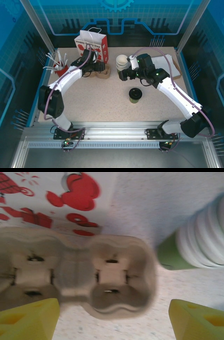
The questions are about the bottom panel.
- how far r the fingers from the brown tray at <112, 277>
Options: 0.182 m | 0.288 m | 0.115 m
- 0.115 m
